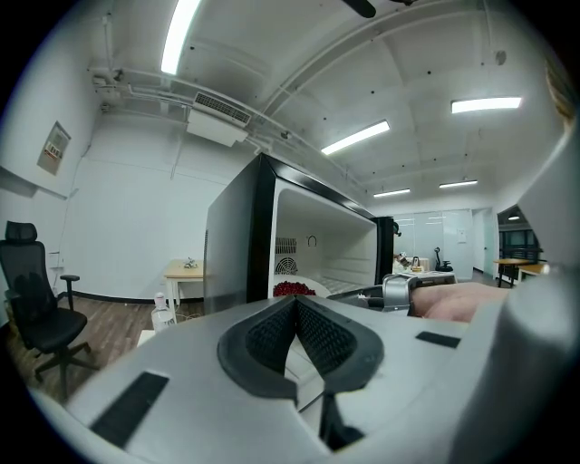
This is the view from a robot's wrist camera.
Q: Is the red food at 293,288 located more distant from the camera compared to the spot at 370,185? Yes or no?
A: no
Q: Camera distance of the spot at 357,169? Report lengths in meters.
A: 4.129 meters
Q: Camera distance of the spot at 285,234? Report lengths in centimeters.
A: 40.2 centimeters
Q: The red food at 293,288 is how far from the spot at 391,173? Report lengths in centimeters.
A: 537.5 centimeters
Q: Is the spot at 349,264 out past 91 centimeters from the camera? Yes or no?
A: no
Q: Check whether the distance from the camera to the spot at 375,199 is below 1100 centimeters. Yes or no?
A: yes
